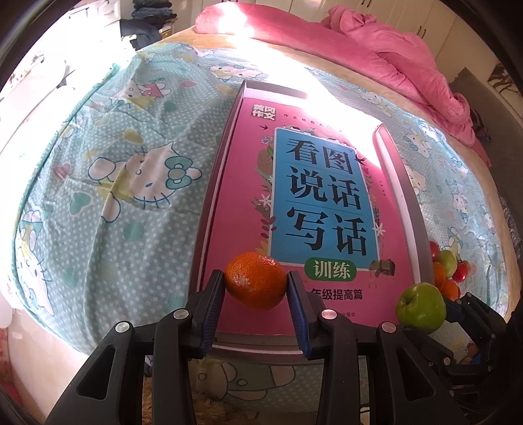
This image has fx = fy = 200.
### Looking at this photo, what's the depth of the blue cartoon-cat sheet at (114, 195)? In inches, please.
About 5.9 in.

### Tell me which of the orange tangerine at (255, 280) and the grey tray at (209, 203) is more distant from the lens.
The grey tray, I'd say.

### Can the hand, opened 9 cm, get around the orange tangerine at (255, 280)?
yep

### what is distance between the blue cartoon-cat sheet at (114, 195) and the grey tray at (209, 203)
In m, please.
~0.094 m

